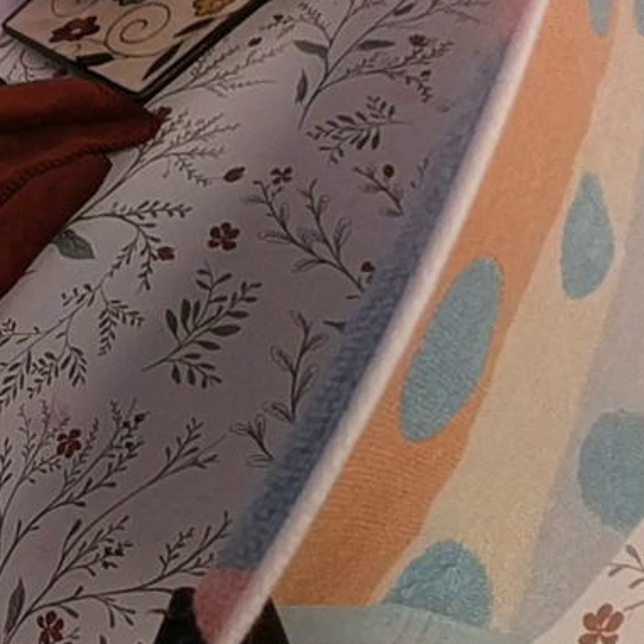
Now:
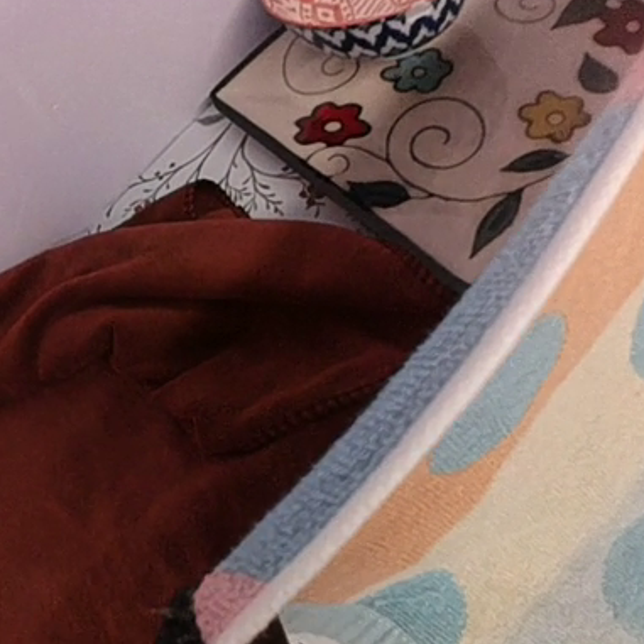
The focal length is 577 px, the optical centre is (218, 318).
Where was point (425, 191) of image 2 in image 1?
[123, 55]
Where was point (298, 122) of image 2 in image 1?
[54, 31]
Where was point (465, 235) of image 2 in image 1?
[142, 71]
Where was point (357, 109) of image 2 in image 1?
[93, 19]
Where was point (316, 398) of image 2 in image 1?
[39, 164]
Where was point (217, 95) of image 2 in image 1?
[6, 24]
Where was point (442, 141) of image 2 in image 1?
[141, 27]
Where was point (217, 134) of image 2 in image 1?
[6, 52]
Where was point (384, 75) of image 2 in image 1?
out of view
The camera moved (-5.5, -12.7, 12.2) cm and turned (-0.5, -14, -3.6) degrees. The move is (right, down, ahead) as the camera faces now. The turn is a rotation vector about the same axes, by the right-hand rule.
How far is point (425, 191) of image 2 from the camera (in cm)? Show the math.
In image 1: (123, 55)
Lens distortion: too large to triangulate
Depth ~ 23.9 cm
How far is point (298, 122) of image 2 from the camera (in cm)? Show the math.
In image 1: (54, 31)
Lens distortion: too large to triangulate
Depth ~ 28.9 cm
